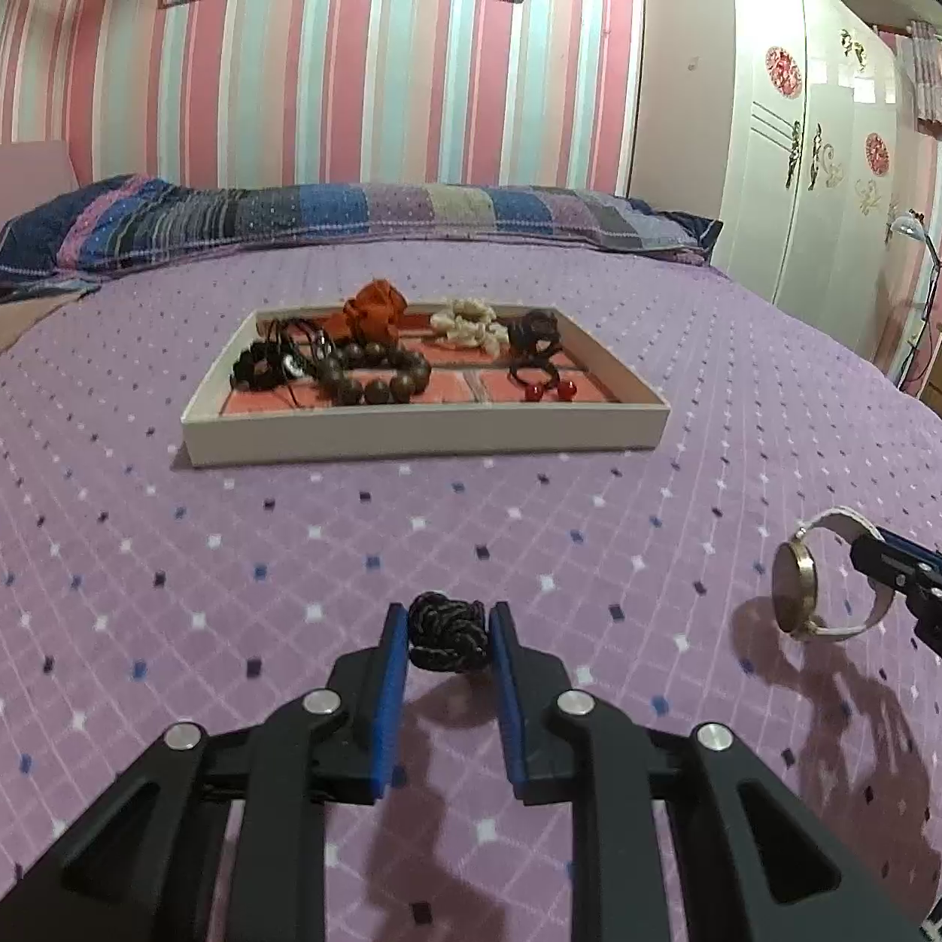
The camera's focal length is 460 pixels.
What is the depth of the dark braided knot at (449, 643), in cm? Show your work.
Physical size: about 2.0 cm
Edges: (449, 598), (449, 673)
Apparent size = 673 - 598 = 75 px
Distance from the camera = focal length * physical size / apparent size = 460 * 2.0 / 75 = 12.3 cm
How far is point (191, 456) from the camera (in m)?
0.26
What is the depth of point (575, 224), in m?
1.11
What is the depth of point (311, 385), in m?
0.36
